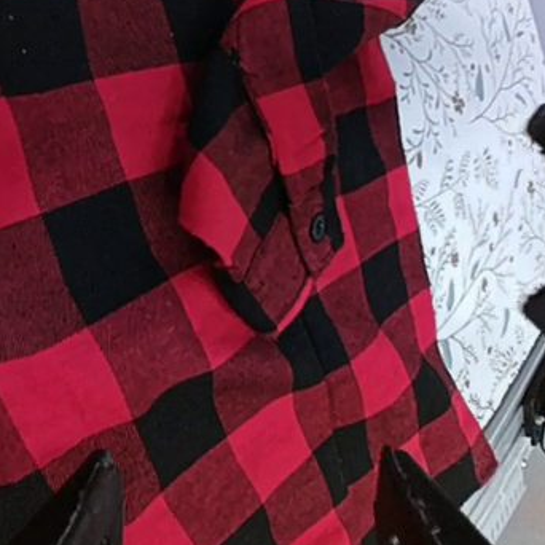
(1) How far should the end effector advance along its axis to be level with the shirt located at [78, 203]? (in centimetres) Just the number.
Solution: 10.1
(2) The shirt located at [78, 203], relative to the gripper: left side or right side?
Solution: left
